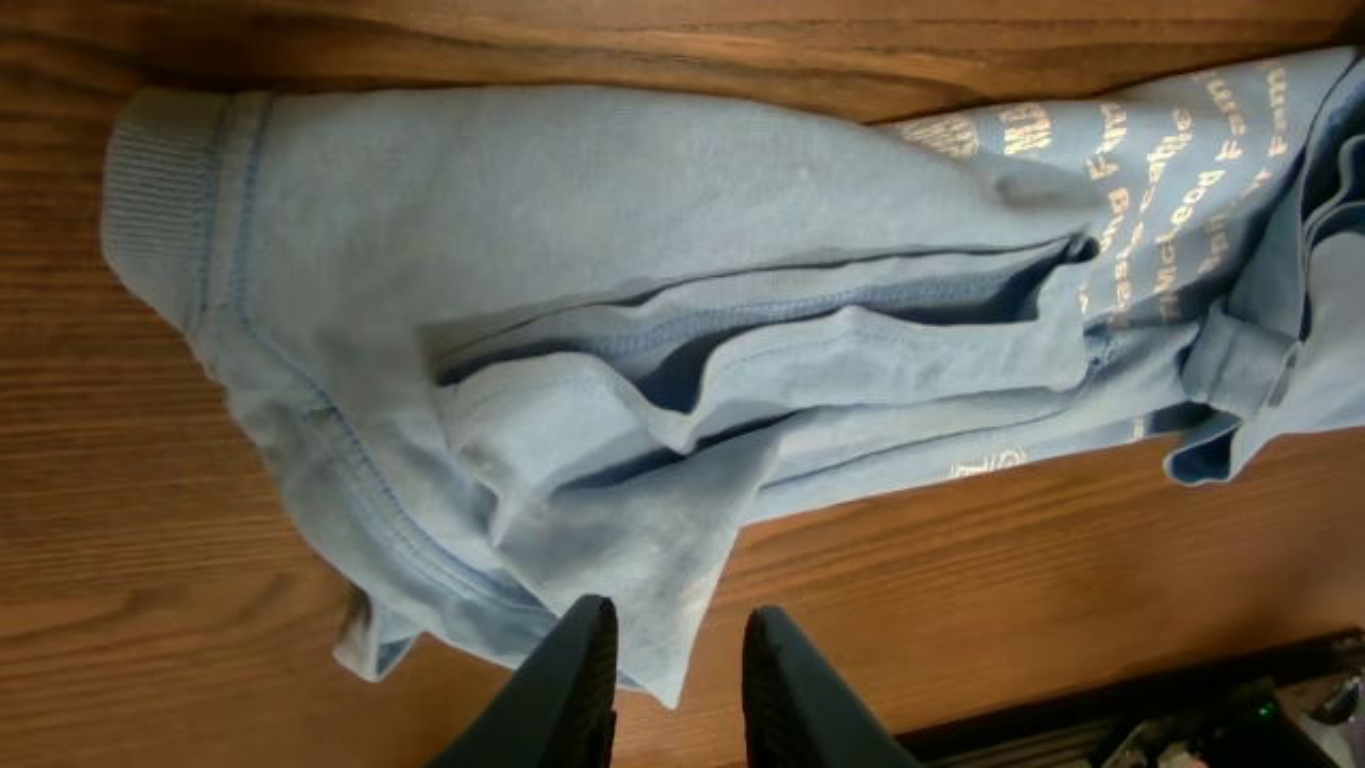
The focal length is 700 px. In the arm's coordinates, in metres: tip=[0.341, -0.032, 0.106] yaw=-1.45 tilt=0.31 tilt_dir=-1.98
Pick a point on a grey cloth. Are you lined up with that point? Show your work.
Grey cloth: pixel (593, 323)
Where the gripper would land: (580, 309)
Gap right in the picture ~ 0.002 m
Gap up in the picture ~ -0.004 m
Picture right, in the arm's axes = (cos(yaw), sin(yaw)) = (cos(-1.45), sin(-1.45)) = (0.121, -0.993)
Picture up, in the arm's axes = (-sin(yaw), cos(yaw)) = (0.993, 0.121)
Move = gap right * picture right + gap up * picture up = 0.002 * (0.121, -0.993) + (-0.004) * (0.993, 0.121) = (-0.004, -0.002) m
Goal = tip + move = (0.341, -0.032) + (-0.004, -0.002) = (0.337, -0.034) m
Distance to move = sqrt((-0.004)**2 + (-0.002)**2) = 0.004 m
Lined up (within 0.02 m)? 0.004 < 0.02, so yes
